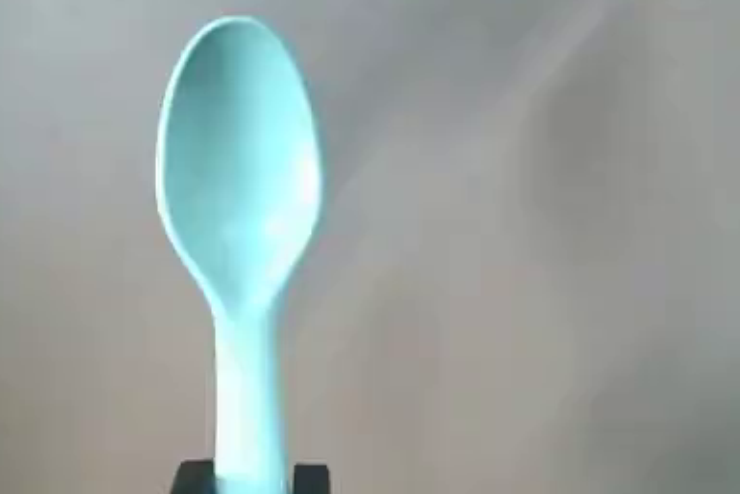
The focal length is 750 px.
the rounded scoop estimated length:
2 in
